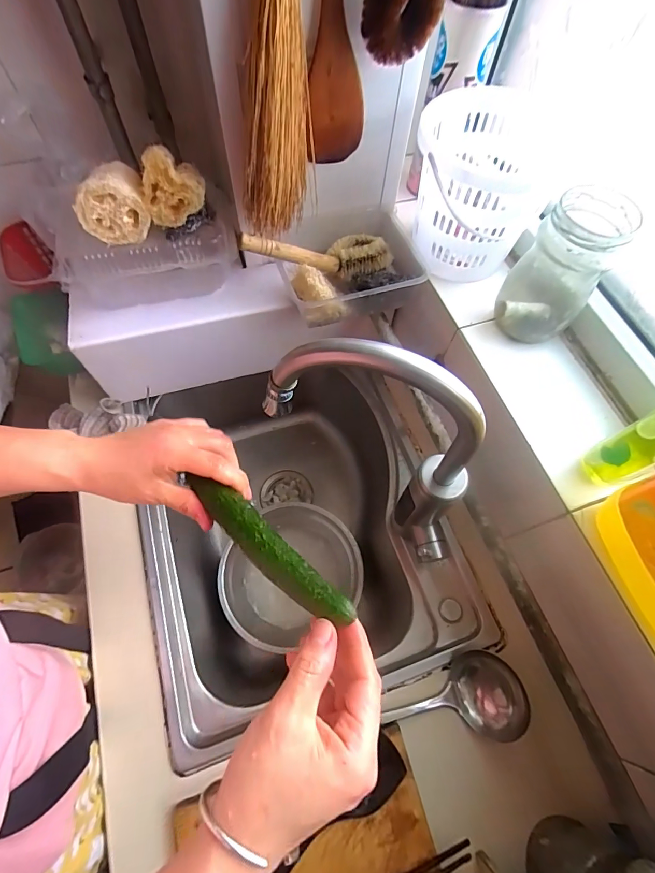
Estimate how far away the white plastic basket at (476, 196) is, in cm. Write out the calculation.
Edge pixels: (483, 86), (483, 279)
Real span parallel to the image plane ~ 24.7 cm
Apparent span = 279 - 86 = 193 px
Focal length ~ 390 px
Depth = focal length * real span / apparent span = 390 * 24.7 / 193 = 49.9 cm
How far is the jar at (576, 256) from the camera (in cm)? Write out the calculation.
Edge pixels: (617, 191), (510, 339)
Real span parallel to the image plane ~ 20.7 cm
Apparent span = sqrt((617 - 510)**2 + (339 - 191)**2) = 183 px
Depth = focal length * real span / apparent span = 390 * 20.7 / 183 = 44.1 cm
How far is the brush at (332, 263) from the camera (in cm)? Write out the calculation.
Edge pixels: (240, 249), (391, 252)
Real span parallel to the image plane ~ 20.5 cm
Apparent span = sqrt((391 - 240)**2 + (252 - 249)**2) = 151 px
Depth = focal length * real span / apparent span = 390 * 20.5 / 151 = 52.9 cm
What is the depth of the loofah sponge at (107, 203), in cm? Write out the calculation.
Edge pixels: (112, 161), (112, 246)
Real span parallel to the image plane ~ 10.0 cm
Apparent span = 246 - 161 = 85 px
Depth = focal length * real span / apparent span = 390 * 10.0 / 85 = 45.9 cm
